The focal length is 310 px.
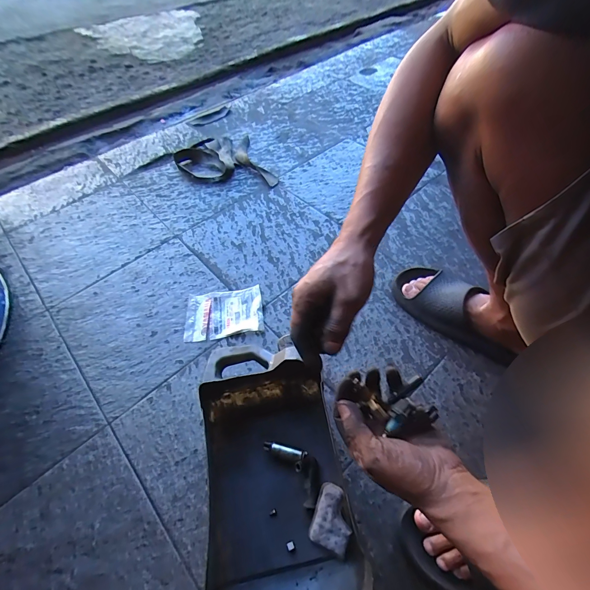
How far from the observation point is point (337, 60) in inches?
49.91

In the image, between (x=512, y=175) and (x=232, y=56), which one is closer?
(x=512, y=175)

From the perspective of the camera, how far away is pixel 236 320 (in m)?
0.602

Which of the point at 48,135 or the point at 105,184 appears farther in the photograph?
the point at 48,135

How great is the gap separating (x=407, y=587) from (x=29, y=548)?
1.602ft

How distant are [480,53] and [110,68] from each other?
5.405ft

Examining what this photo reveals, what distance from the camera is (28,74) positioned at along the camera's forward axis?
1.348 metres

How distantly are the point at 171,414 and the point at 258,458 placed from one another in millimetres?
160

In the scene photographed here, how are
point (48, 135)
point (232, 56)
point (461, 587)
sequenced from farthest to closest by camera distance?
point (232, 56) → point (48, 135) → point (461, 587)

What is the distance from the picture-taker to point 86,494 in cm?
44.9

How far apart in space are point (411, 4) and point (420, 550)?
2472mm

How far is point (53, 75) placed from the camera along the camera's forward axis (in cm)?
135.9

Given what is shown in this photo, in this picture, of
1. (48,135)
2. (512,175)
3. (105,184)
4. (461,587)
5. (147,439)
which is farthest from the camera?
(48,135)

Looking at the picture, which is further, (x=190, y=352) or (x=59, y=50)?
(x=59, y=50)

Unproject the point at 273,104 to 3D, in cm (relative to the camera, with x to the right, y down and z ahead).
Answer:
(-7.2, -65.1, 107.4)

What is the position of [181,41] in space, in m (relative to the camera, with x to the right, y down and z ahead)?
(-0.546, -1.223, 1.520)

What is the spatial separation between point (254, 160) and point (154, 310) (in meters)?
0.513

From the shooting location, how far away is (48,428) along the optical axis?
50.2 centimetres

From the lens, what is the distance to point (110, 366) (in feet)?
1.829

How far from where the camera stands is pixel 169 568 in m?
0.400

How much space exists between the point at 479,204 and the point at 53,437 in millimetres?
677

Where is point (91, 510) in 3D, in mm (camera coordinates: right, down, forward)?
(-283, 300, 438)

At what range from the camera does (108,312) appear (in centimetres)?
62.1
